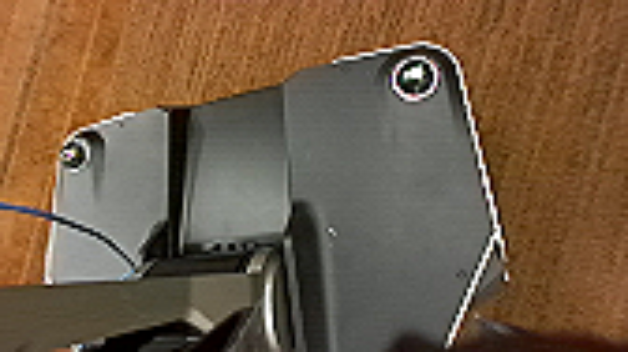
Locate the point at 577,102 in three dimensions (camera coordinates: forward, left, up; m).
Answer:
(0.593, -0.464, 0.128)

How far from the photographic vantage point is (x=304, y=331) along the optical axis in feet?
1.243

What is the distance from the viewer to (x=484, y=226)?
1.185ft

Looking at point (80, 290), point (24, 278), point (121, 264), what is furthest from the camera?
point (24, 278)

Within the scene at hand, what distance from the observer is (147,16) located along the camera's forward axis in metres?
0.861

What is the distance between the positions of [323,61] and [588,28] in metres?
0.478

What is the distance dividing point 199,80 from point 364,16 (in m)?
0.400

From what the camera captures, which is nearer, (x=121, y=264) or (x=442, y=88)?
(x=442, y=88)

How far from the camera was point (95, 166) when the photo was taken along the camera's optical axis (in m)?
0.537

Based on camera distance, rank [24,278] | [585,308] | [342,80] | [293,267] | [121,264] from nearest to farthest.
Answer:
1. [293,267]
2. [342,80]
3. [121,264]
4. [585,308]
5. [24,278]

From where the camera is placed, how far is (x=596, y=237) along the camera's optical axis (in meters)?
0.579

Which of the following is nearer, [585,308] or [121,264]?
[121,264]

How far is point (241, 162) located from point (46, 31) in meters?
0.898

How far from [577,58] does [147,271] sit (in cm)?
74.4

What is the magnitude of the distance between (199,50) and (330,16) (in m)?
0.323

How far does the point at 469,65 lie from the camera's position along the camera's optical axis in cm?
63.8

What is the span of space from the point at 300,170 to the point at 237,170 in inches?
4.81

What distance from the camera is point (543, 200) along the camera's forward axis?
1.981 feet

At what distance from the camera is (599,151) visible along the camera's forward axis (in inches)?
22.90

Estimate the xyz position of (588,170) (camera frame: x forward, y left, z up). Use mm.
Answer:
(586, -478, 10)

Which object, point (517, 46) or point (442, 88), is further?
point (517, 46)

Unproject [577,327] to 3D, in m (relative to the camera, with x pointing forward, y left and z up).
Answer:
(0.576, -0.451, -0.260)

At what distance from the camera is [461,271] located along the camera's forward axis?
36.0 cm
